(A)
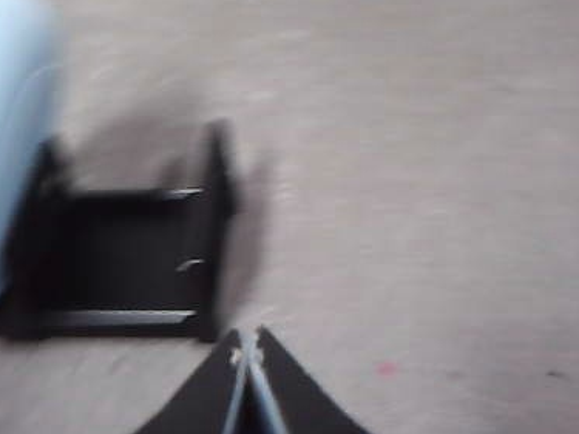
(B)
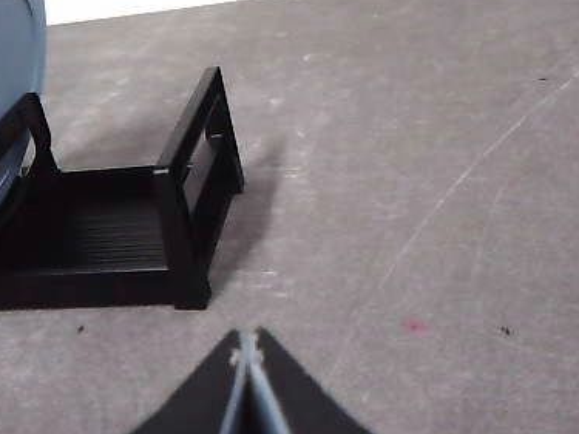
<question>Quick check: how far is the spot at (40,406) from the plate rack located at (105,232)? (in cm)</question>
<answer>12.4 centimetres</answer>
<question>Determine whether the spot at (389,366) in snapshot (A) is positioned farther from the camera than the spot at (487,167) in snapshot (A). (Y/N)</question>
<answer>N</answer>
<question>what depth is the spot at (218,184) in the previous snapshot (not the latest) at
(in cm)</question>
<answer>42.1 centimetres</answer>
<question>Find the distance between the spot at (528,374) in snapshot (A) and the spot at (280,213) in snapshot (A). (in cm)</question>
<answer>18.9 centimetres</answer>
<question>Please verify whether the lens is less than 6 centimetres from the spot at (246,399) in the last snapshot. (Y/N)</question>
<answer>N</answer>
